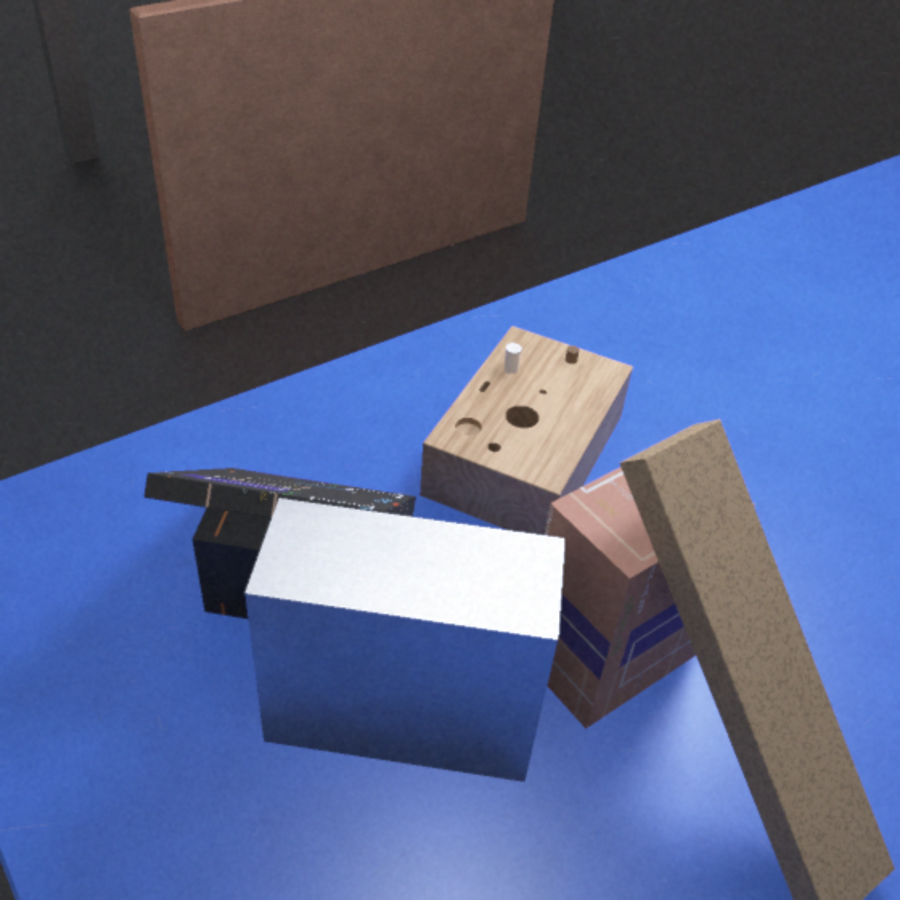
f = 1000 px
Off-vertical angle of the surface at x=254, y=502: 43°
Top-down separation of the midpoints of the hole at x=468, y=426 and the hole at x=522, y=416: 3.7 cm
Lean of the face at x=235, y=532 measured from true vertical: 90°
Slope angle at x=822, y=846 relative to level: 44°
